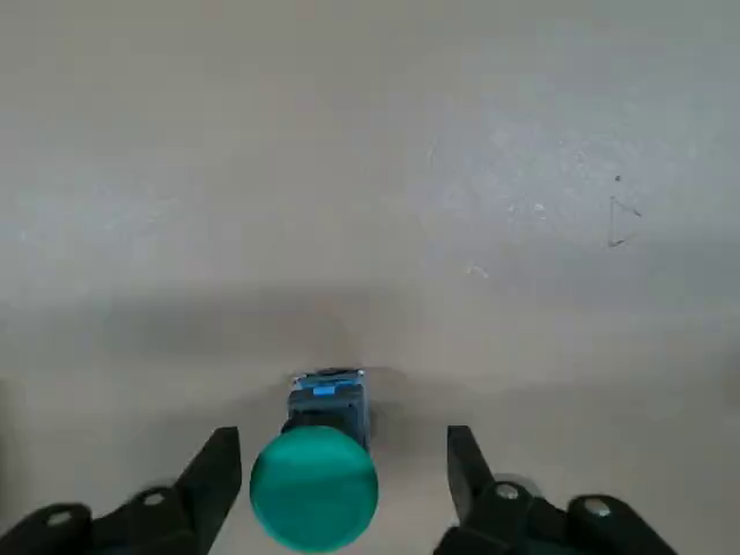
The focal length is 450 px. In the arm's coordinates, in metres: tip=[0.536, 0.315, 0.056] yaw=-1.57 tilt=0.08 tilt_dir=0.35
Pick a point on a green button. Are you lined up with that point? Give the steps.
Green button: at (315, 479)
Where the gripper would land: (346, 436)
Offset right in the image ≈ -0.008 m
Offset up in the image ≈ -0.004 m
Image right, in the arm's axes = (cos(yaw), sin(yaw)) = (cos(-1.57), sin(-1.57)) = (0.001, -1.000)
Image up, in the arm's axes = (-sin(yaw), cos(yaw)) = (1.000, 0.001)
Move = offset right × image right + offset up × image up = -0.008 × (0.001, -1.000) + (-0.004) × (1.000, 0.001) = (-0.004, 0.008) m
Goal = tip + move = (0.536, 0.315) + (-0.004, 0.008) = (0.532, 0.323) m
Length of the move = √((-0.004)² + 0.008²) = 0.009 m
Lined up (within 0.02 m)? 0.009 < 0.02, so yes
